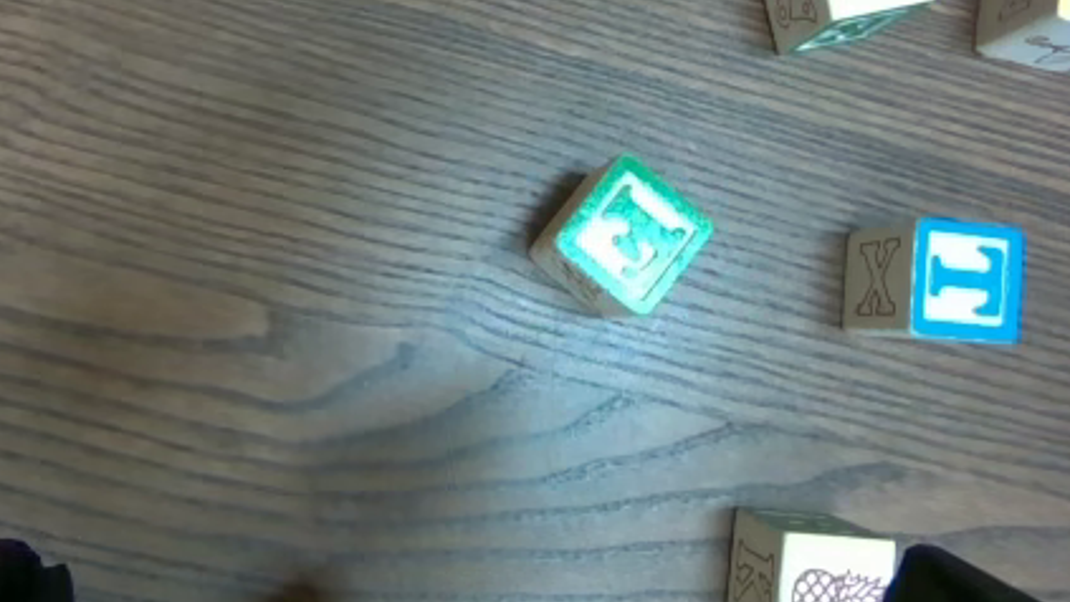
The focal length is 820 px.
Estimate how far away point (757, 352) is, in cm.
23.6
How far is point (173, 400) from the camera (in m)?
0.219
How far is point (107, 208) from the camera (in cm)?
22.0
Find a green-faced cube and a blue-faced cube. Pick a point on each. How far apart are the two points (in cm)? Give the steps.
Green-faced cube: pixel (628, 233), depth ≈ 20.2 cm
Blue-faced cube: pixel (932, 269), depth ≈ 20.9 cm
Gap across the image ≈ 8.0 cm
Depth gap = 20.9 − 20.2 = 0.7 cm
Distance = √(gap across the image² + depth gap²) = √(8.0² + 0.7²) = 8.0 cm
